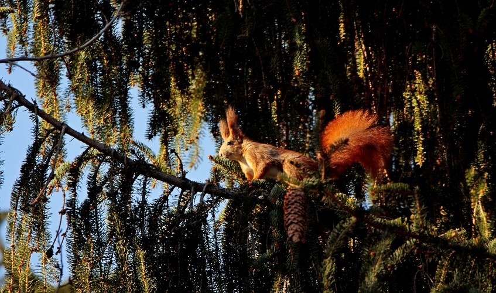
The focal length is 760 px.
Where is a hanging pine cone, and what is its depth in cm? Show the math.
Pixel: (295, 214)
Edges: (295, 188), (296, 242)
Span in pixels = sqrt((296 - 295)^2 + (242 - 188)^2) = 54 px
True span ≈ 10.5 cm
Distance = focal length * true span / span in pixels = 760 * 10.5 / 54 = 147.8 cm
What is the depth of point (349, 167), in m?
2.181
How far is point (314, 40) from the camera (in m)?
2.097
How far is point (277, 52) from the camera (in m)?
2.093
